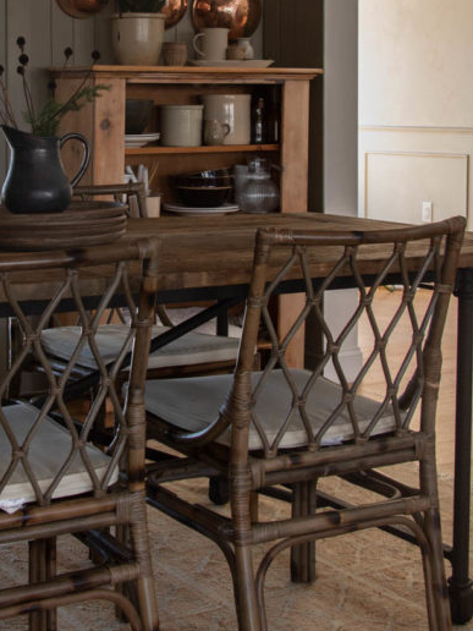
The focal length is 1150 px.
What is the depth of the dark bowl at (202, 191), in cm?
461.7
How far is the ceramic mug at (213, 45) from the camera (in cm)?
473.4
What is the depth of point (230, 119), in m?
4.703
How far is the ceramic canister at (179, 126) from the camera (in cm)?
464.1
